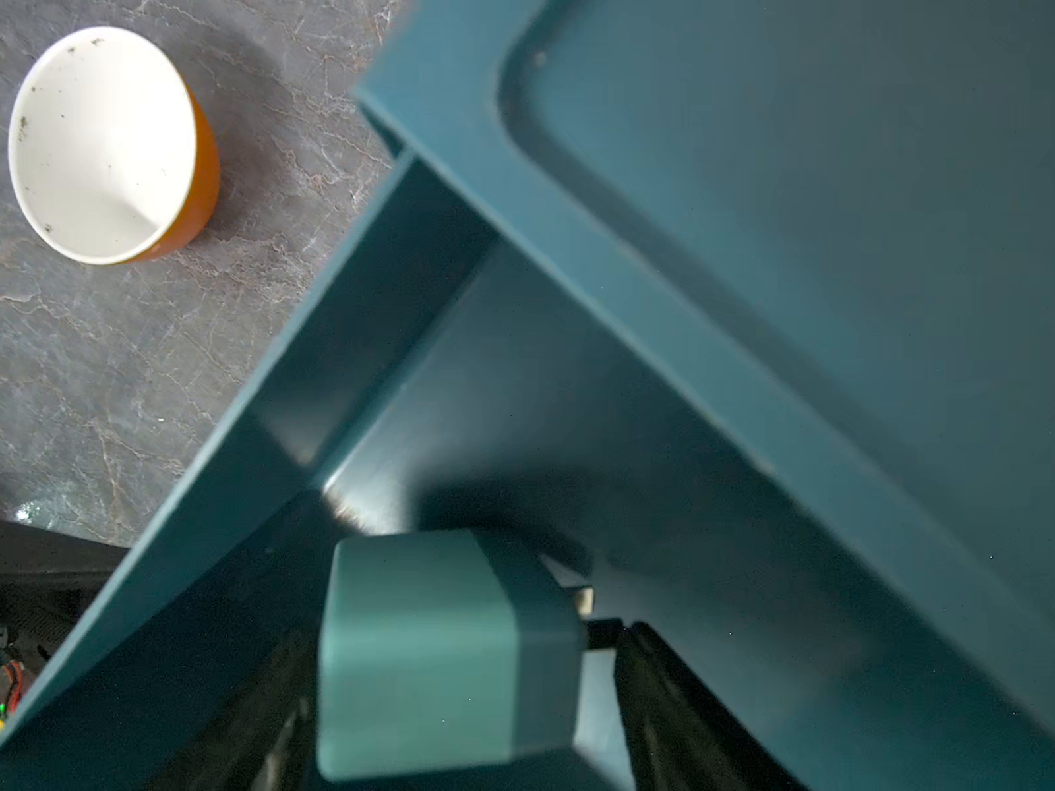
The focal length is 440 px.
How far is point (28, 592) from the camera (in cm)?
14.5
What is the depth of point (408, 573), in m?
0.08
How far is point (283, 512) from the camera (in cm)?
11.7
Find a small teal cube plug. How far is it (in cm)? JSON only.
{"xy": [430, 643], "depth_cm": 7.0}
